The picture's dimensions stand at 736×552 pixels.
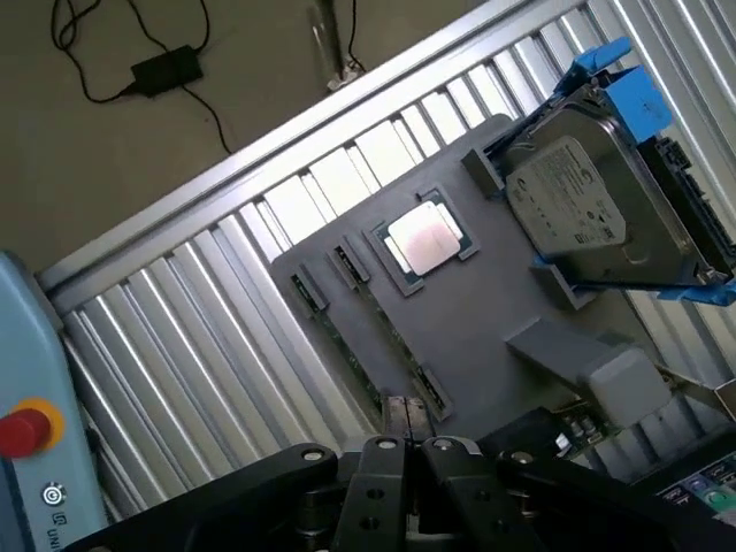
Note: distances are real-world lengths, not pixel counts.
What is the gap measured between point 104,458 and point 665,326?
0.440 m

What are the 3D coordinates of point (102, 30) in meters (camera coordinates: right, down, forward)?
(-0.683, -0.649, 1.157)

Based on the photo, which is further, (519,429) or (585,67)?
(519,429)

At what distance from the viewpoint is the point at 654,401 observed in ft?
0.638

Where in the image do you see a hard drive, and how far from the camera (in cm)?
(598,196), 21.6 cm

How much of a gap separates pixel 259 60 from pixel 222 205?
97.2cm

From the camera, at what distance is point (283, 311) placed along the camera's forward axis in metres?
0.341

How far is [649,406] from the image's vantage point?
7.66 inches

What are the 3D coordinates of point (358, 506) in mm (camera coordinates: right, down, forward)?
(-2, 40, 80)

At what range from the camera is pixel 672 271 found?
0.201 m

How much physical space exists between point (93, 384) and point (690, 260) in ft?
1.275

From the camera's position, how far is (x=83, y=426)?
312 millimetres

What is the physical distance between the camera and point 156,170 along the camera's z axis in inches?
46.00

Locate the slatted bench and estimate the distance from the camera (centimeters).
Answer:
[231,312], 34.3 centimeters

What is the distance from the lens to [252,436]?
0.345m

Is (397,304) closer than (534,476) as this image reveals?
No

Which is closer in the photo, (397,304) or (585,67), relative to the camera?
(585,67)

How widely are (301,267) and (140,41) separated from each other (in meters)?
1.165

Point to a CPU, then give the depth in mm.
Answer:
(426, 242), 316 mm

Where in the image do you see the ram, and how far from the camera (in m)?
[350,354], 0.332 m

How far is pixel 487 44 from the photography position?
334 millimetres
